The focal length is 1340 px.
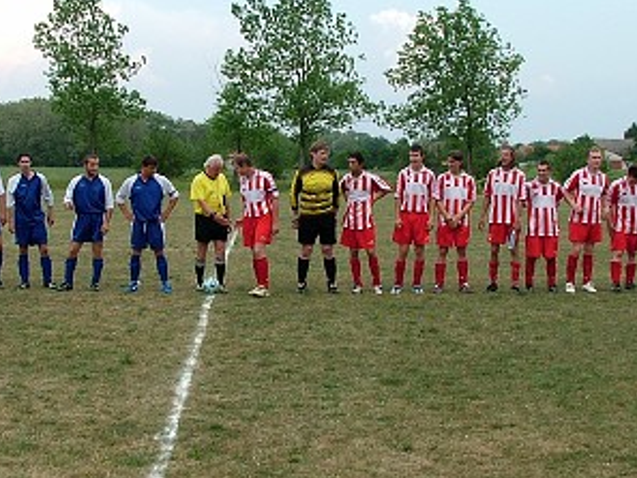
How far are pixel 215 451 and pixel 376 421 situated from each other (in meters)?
1.49

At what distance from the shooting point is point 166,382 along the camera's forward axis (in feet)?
36.4

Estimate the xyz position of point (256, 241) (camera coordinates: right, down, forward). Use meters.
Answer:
(-0.80, 0.03, 17.13)

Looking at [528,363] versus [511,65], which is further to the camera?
[511,65]

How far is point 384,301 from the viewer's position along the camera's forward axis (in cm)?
1666

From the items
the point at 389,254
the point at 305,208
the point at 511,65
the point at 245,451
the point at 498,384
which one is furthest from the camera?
the point at 511,65

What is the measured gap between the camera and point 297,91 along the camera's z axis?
60.4 m

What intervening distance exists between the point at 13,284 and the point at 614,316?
26.2 feet

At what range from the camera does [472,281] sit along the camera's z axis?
19.4 metres

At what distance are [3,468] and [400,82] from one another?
176ft

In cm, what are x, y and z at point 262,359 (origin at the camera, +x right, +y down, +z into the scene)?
(-51, 110, 1232)

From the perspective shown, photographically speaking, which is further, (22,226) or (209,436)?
(22,226)

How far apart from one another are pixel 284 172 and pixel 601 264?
50.8 meters

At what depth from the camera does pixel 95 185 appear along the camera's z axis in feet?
55.9

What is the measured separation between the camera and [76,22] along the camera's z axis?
5818cm

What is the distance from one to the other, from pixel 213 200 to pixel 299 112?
4362cm

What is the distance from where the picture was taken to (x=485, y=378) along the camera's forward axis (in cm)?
1155

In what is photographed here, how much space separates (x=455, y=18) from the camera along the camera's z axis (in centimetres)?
5958

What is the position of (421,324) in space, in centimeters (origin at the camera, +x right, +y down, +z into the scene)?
(111, 93, 1464)

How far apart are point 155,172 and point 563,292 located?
557 centimetres

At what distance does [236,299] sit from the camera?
55.1 feet

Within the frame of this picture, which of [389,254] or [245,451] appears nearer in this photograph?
[245,451]

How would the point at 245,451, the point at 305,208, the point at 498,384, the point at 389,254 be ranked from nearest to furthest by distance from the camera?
the point at 245,451 → the point at 498,384 → the point at 305,208 → the point at 389,254
